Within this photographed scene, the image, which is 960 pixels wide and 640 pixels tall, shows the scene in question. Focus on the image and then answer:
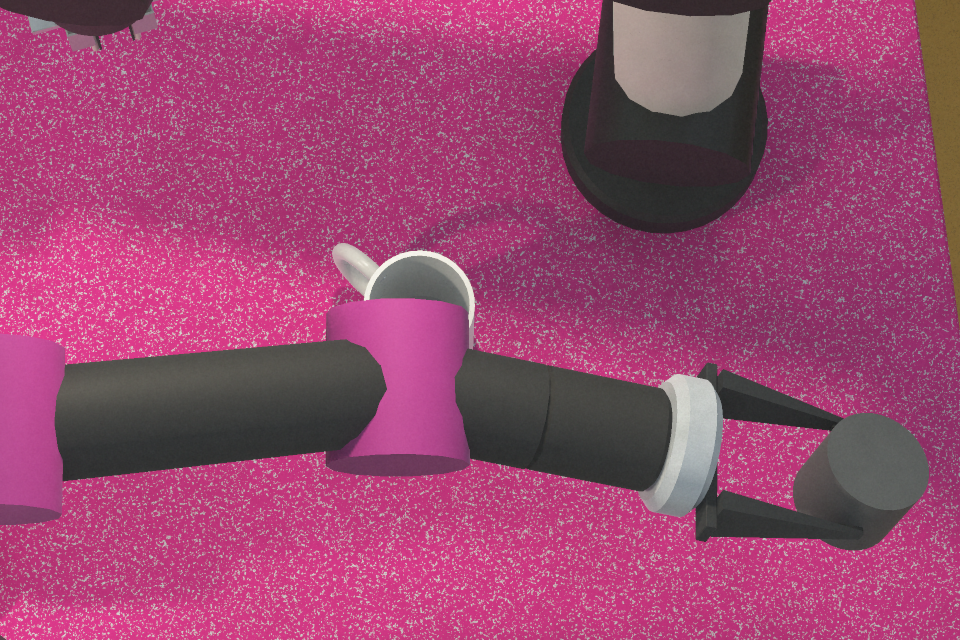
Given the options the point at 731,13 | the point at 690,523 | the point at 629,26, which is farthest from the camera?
the point at 690,523

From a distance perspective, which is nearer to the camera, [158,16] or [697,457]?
[697,457]

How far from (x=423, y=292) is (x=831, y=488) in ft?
1.378

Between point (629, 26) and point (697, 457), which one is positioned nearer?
point (697, 457)

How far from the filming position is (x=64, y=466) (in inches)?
52.93

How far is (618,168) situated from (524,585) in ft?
0.868

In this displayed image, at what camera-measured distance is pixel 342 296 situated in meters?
1.856

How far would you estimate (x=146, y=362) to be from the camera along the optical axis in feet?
4.523

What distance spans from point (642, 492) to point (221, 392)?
0.240 metres

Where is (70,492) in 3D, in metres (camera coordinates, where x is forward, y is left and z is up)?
(1.829, 0.252, -0.106)

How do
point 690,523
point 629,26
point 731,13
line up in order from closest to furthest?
1. point 731,13
2. point 629,26
3. point 690,523

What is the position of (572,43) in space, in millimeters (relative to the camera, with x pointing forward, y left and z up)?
(1892, -59, 176)

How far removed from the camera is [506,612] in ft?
5.961

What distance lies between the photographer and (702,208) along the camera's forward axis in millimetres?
1834

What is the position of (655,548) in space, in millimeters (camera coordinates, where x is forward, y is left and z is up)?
(1826, -108, -140)

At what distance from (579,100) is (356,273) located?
0.177 metres

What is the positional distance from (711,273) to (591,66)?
150 millimetres

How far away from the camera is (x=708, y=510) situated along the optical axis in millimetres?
1474

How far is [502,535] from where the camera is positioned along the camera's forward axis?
1827mm

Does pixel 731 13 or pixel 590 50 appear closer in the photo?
pixel 731 13

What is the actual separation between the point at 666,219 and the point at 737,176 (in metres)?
0.096

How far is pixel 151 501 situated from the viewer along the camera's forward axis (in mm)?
1829

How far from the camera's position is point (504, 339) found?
1.852 meters
